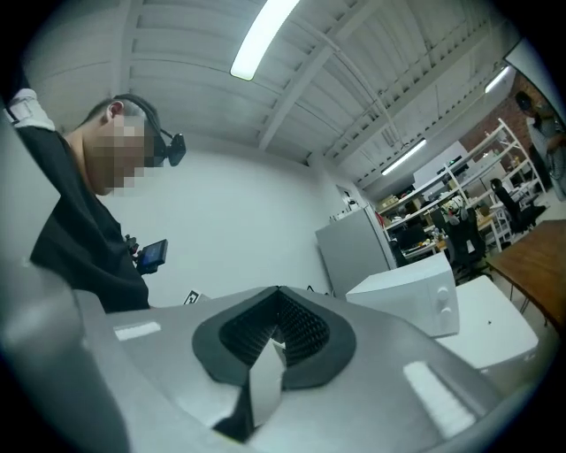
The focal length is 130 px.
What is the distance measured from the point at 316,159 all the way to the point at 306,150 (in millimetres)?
216

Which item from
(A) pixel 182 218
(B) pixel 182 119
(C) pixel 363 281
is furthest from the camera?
(B) pixel 182 119

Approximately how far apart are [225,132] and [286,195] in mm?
1099

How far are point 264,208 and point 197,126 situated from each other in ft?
4.152

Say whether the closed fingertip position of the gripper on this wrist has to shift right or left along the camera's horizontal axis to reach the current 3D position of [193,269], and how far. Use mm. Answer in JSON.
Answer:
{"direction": "left", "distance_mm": 550}

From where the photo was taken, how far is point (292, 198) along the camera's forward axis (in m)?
1.493

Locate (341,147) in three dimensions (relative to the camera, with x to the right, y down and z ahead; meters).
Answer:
(1.037, -1.335, 2.079)

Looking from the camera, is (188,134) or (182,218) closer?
(182,218)

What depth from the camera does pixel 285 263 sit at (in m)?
1.073

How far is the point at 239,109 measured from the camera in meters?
1.174

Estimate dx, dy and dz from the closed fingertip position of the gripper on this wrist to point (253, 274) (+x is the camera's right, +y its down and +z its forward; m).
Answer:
(-0.205, 0.316, 0.793)

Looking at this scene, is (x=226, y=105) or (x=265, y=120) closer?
(x=226, y=105)

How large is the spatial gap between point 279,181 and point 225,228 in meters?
0.861

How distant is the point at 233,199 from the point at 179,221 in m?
0.469

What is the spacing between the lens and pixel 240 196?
1.145 meters

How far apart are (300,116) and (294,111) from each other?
11.3 cm

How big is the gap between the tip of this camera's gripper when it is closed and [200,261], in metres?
0.856

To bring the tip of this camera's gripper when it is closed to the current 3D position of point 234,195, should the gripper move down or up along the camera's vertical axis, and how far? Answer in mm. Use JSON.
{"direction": "up", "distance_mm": 285}

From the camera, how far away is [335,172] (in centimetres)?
202.8

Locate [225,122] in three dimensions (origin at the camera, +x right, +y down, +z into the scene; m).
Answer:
(-0.673, -1.159, 1.264)

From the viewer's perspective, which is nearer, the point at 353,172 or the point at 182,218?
the point at 182,218

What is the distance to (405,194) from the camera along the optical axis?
2.418m

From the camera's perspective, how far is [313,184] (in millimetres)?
1889

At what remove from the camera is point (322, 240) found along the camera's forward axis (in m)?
1.183

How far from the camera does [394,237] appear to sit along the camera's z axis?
8.005 ft

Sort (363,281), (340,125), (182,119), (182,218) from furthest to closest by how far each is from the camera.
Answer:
(340,125) > (182,119) > (182,218) > (363,281)

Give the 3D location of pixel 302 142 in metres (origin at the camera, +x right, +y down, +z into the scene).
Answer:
(0.295, -1.213, 1.825)
